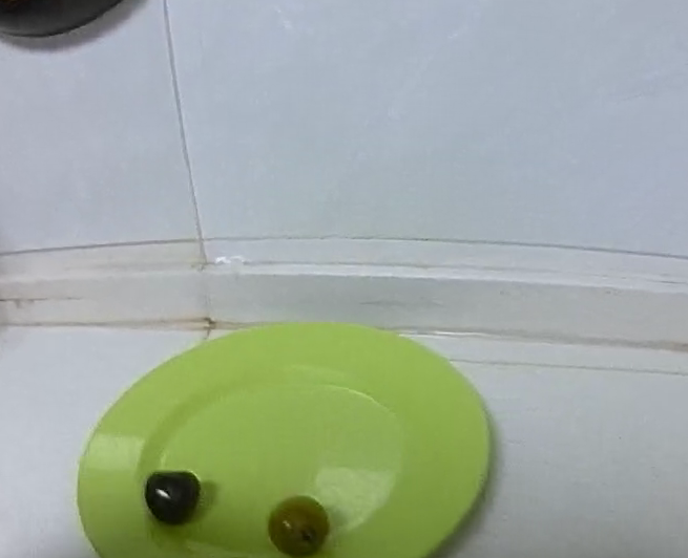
which of the black fruit and the spot at pixel (220, 183) does the camera see from farther away
Format: JSON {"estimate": "spot at pixel (220, 183)"}
Who's closer to the camera, the spot at pixel (315, 466) or the spot at pixel (63, 280)? Format: JSON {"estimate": "spot at pixel (315, 466)"}
Less than 60 cm from the camera: is that where the green plate at pixel (309, 379) is? Format: JSON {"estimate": true}
distance from camera to the spot at pixel (645, 155) in centimetres? Format: JSON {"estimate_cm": 36}
